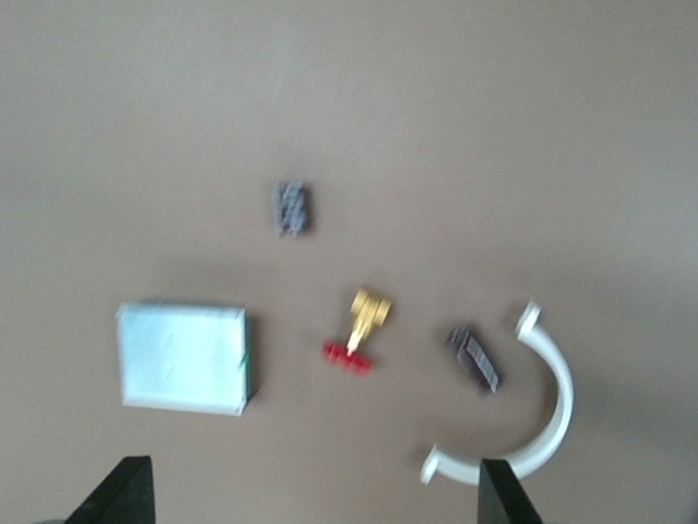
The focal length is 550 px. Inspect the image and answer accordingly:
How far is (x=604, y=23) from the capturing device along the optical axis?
47.5 centimetres

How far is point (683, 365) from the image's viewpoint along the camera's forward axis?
1.670ft

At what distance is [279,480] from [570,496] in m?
0.302

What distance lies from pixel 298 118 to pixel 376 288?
17.8 cm

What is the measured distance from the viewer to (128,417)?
0.607 metres

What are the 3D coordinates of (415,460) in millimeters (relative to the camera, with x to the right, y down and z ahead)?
(69, 206, 564)

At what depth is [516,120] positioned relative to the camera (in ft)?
1.635

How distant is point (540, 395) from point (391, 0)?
0.395 m

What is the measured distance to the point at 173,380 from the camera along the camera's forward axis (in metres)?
0.550

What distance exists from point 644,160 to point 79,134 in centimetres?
54.2

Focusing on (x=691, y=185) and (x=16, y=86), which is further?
(x=16, y=86)

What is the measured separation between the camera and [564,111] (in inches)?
19.33

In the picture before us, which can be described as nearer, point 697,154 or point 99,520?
point 99,520

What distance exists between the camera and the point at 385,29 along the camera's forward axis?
50.3 cm

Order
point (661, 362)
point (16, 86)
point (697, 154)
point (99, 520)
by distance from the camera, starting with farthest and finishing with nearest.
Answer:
point (16, 86) → point (661, 362) → point (697, 154) → point (99, 520)

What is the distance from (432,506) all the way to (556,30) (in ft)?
1.556

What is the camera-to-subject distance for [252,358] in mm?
573

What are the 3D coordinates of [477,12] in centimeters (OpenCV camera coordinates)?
(11.3, -21.9, 48.9)

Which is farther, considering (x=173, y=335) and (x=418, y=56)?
(x=173, y=335)

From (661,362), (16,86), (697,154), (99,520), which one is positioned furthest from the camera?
(16,86)

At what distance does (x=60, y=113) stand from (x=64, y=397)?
31.0cm

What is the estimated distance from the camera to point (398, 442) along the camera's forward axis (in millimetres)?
564

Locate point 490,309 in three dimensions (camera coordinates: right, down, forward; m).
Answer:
(0.136, 0.046, 0.528)
